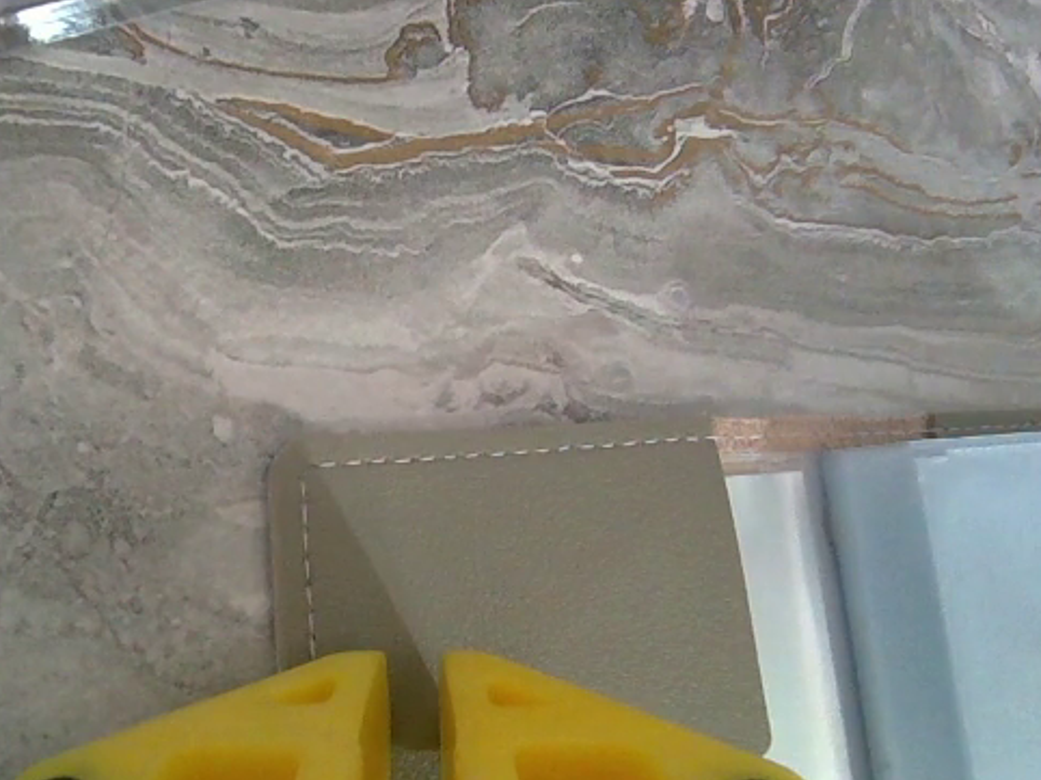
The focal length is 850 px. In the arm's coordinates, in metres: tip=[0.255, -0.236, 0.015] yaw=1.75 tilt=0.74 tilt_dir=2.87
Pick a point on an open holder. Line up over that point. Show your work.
Open holder: at (538, 573)
Spot straight below the gripper: (398, 694)
Error right in the image: about 0.019 m
Error up in the image: about 0.013 m
Image right, in the arm's axes = (cos(yaw), sin(yaw)) = (cos(1.75), sin(1.75)) = (-0.178, 0.984)
Image up, in the arm's axes = (-sin(yaw), cos(yaw)) = (-0.984, -0.178)
Move = error right * image right + error up * image up = 0.019 * (-0.178, 0.984) + 0.013 * (-0.984, -0.178) = (-0.016, 0.016) m
Target = tip + move = (0.255, -0.236) + (-0.016, 0.016) = (0.239, -0.220) m
Length of the move = sqrt((-0.016)^2 + 0.016^2) = 0.023 m
Lined up to begin with (within 0.02 m)? 0.023 >= 0.02, so no
